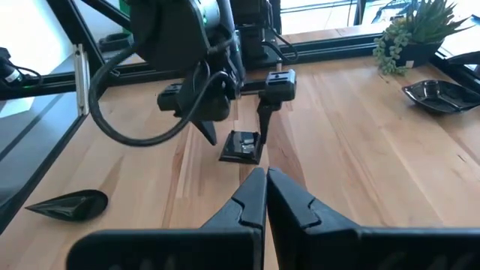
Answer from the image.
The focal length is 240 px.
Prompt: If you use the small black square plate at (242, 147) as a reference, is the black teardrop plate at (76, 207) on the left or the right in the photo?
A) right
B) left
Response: B)

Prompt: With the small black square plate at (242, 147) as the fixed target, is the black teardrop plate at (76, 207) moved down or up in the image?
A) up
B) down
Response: A)

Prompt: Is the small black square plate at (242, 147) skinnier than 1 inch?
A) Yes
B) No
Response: B)

